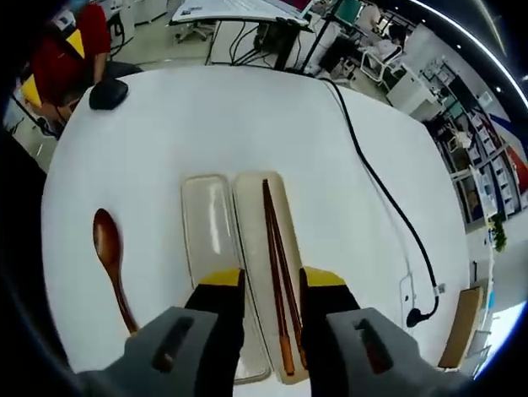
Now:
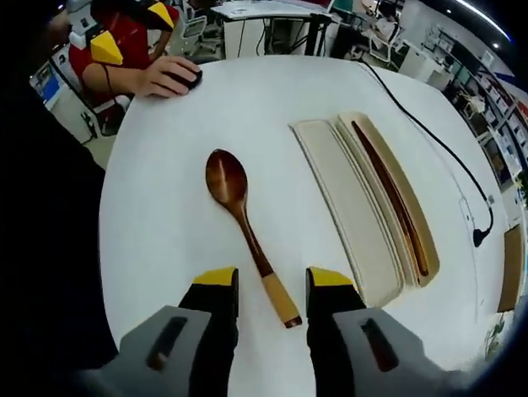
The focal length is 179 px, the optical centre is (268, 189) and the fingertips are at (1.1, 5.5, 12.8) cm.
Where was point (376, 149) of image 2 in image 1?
[278, 218]
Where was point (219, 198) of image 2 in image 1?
[101, 257]
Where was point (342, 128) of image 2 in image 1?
[237, 192]
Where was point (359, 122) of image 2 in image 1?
[271, 181]
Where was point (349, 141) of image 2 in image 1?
[239, 208]
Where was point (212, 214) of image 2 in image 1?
[98, 270]
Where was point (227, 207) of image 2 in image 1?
[105, 267]
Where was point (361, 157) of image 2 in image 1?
[247, 230]
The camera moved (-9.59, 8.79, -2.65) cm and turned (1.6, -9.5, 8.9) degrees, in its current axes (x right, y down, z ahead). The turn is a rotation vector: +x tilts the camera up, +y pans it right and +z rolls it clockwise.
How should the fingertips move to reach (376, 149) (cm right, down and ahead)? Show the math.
In image 1: (278, 218)
Lens distortion: too large to triangulate
Estimated depth ≈ 20.2 cm
Right of the camera ≈ 14.3 cm
Down from the camera ≈ -5.4 cm
From the fingertips = (right, down, depth) − fingertips = (14.3, -5.4, 20.2) − (1.1, 5.5, 12.8) = (13.2, -10.9, 7.4) cm
Is that point where the fingertips would close? no
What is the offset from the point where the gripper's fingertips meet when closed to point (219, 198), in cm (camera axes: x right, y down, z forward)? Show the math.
In image 1: (101, 257)
Lens distortion: too large to triangulate
Estimated depth ≈ 16.5 cm
Right of the camera = (x − centre x) × depth ÷ focal length = (219 − 268) × 16.5 ÷ 179 = -4.5 cm
Down from the camera = (y − centre y) × depth ÷ focal length = (198 − 189) × 16.5 ÷ 179 = 0.8 cm
From the fingertips = (right, down, depth) − fingertips = (-4.5, 0.8, 16.5) − (1.1, 5.5, 12.8) = (-5.6, -4.7, 3.7) cm
Is that point where the fingertips would close? no
